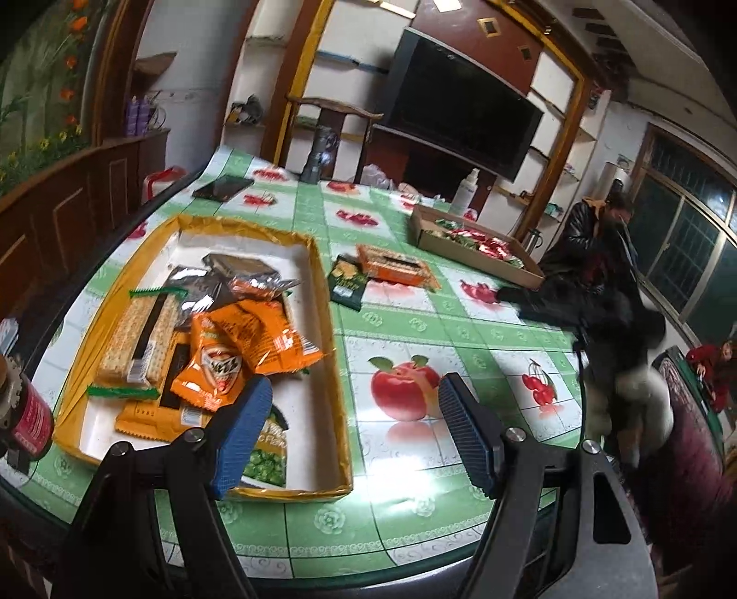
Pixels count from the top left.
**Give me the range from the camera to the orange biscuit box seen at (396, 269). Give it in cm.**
about 37.9cm

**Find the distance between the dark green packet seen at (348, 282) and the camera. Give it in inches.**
about 13.6in

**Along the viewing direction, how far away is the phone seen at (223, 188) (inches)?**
about 19.3in

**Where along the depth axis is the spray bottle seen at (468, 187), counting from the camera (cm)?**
about 67.4cm

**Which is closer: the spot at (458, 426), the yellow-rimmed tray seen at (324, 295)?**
the spot at (458, 426)

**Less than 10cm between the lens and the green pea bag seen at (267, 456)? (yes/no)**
no

